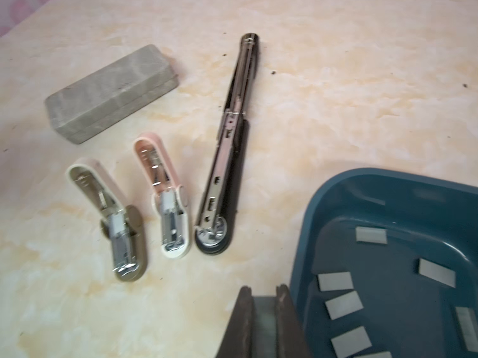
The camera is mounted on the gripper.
To grasp the grey block located at (99,100), what opening width is needed?
7.0 centimetres
Of the two, the dark blue tray and the grey block located at (99,100), which is closest to the camera?
the dark blue tray
